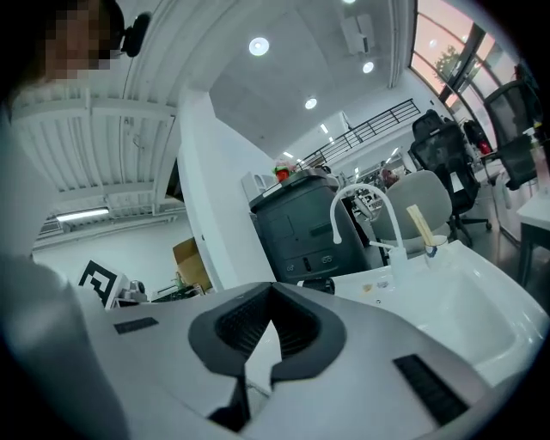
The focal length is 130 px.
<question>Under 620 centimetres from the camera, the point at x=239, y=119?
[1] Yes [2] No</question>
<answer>[1] Yes</answer>
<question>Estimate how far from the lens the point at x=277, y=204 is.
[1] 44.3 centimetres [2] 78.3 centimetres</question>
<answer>[2] 78.3 centimetres</answer>
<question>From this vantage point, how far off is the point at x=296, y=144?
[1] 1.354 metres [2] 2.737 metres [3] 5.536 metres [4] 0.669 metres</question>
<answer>[3] 5.536 metres</answer>
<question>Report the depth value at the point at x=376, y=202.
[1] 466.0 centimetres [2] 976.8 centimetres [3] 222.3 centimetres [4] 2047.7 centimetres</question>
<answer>[1] 466.0 centimetres</answer>
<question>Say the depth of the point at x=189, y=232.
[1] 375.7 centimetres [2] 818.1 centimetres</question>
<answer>[1] 375.7 centimetres</answer>
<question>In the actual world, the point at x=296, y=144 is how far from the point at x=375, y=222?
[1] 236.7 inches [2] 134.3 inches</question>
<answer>[1] 236.7 inches</answer>
